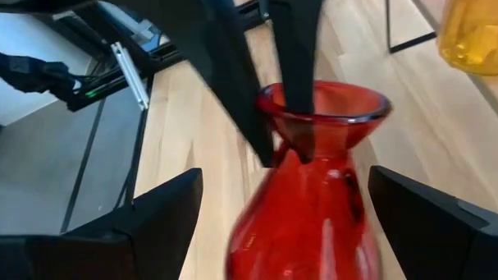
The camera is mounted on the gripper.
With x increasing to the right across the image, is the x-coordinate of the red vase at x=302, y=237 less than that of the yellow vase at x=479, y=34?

yes

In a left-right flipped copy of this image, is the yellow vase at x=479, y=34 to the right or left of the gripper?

left

